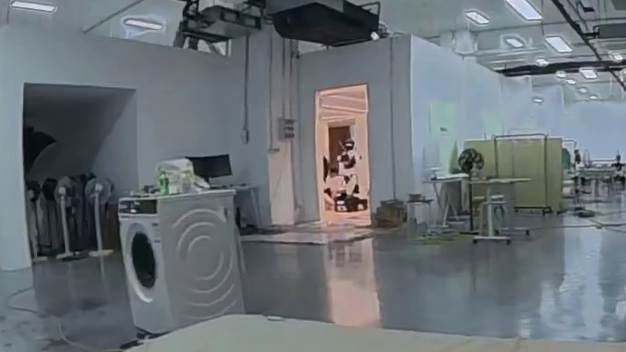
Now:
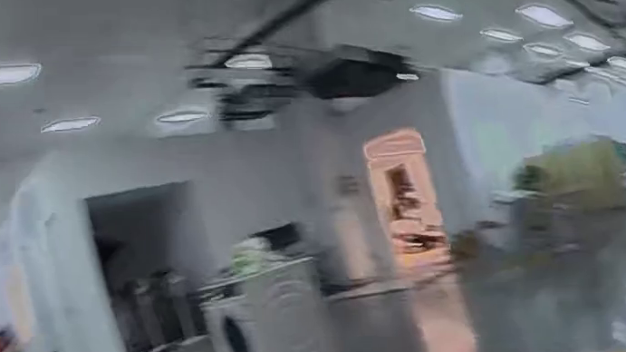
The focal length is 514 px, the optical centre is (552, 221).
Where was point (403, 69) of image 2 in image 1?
[373, 27]
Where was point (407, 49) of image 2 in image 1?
[381, 8]
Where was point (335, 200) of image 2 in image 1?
[273, 141]
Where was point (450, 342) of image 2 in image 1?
[354, 305]
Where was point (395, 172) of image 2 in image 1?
[339, 127]
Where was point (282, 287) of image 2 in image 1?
[198, 214]
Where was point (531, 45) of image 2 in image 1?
[504, 34]
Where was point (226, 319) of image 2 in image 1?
[138, 235]
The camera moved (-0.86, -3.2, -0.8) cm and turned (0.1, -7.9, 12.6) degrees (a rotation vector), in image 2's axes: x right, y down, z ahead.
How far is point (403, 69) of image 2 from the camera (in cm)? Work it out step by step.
Same point in image 1: (373, 27)
Lens distortion: too large to triangulate
Depth ≈ 794.2 cm
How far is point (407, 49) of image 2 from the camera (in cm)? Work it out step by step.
Same point in image 1: (381, 8)
Lens distortion: too large to triangulate
Depth ≈ 801.7 cm
